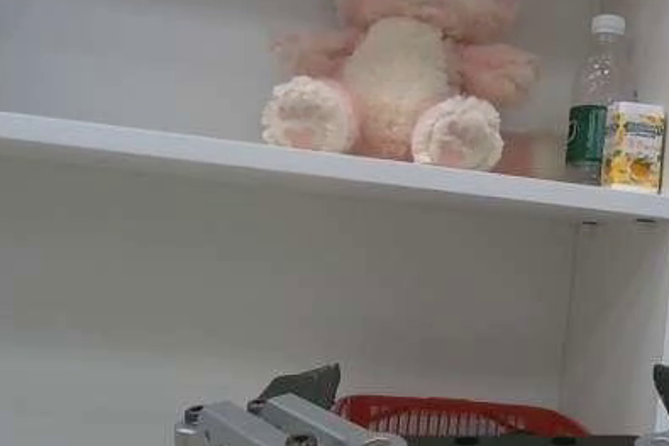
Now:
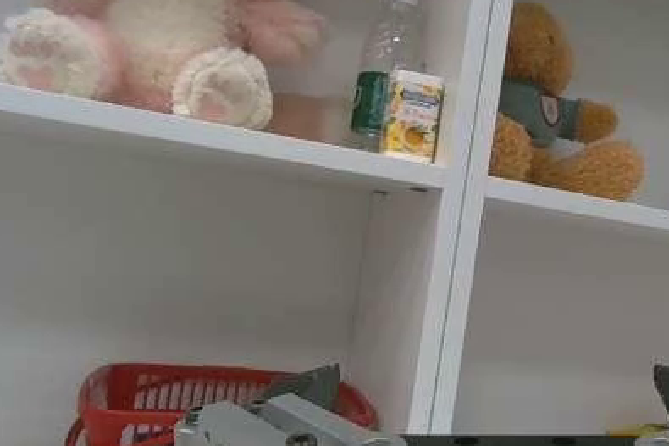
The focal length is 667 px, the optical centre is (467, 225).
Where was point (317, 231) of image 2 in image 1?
[526, 264]
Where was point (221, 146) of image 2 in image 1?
[464, 190]
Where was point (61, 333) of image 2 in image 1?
[303, 367]
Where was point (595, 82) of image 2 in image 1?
out of view
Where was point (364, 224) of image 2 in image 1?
[571, 255]
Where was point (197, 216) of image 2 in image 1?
[415, 254]
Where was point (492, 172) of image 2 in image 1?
out of view
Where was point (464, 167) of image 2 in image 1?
out of view
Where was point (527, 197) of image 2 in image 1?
out of view
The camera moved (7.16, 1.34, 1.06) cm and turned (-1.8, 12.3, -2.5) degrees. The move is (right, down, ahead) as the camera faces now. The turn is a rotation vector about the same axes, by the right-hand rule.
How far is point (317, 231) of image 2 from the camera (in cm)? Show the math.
Same point in image 1: (526, 264)
Lens distortion: small
Corrected for the turn = (526, 264) rotated by (1.8, -12.3, 2.5) degrees = (381, 242)
Shift in x = 381 - 317 = 64 px
Pixels from centre = 381 - 467 = -86 px
Depth = (focal length × move right - pixels from centre × move ahead) / shift = (667 × 7.16 - (-86) × 1.06) / 64 = (4775.72 - (-91.16)) / 64 = 4866.88 / 64 = 76.0 cm
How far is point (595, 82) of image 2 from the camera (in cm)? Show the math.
Same point in image 1: out of view, so can't triangulate
Estimated depth ≈ 88.4 cm
